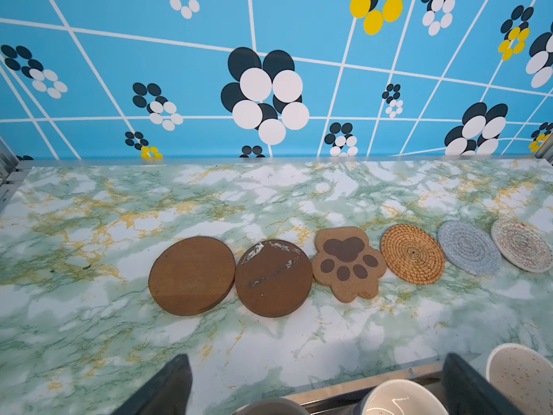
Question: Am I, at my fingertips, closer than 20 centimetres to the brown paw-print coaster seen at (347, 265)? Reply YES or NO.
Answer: NO

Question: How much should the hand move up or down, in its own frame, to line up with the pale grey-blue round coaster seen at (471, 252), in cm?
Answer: down by 17.0 centimetres

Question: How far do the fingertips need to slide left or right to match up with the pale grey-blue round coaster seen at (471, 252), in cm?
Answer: right by 27.1 centimetres

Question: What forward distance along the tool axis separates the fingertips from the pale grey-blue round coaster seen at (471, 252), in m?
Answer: 0.314 metres

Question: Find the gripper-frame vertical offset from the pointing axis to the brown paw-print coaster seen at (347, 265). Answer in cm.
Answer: down by 16.0 centimetres

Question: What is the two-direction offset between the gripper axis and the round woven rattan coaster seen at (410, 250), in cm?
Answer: right by 16.4 centimetres; down by 16.1 centimetres

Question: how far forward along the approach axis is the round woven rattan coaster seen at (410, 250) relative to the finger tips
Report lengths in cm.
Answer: 30.8 centimetres

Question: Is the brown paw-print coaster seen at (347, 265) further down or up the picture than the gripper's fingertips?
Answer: up

